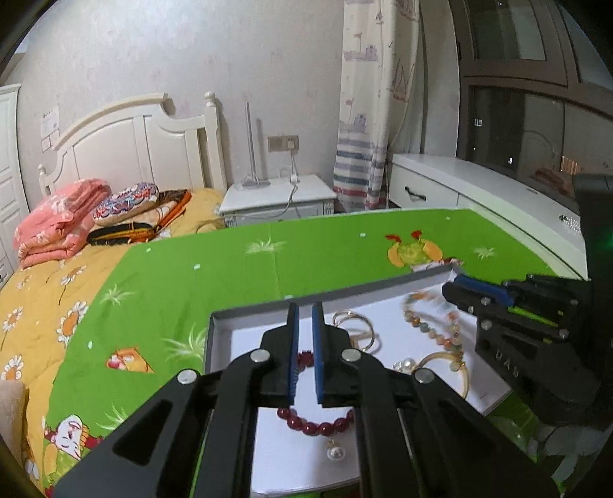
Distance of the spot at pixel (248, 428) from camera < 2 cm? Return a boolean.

False

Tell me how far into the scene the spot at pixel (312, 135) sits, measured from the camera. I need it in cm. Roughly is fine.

124 cm

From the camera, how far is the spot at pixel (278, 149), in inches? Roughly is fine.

49 in

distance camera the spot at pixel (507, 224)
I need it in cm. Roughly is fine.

39 cm

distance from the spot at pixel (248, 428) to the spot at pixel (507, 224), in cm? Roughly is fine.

59 cm

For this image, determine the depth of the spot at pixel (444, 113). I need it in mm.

797 mm

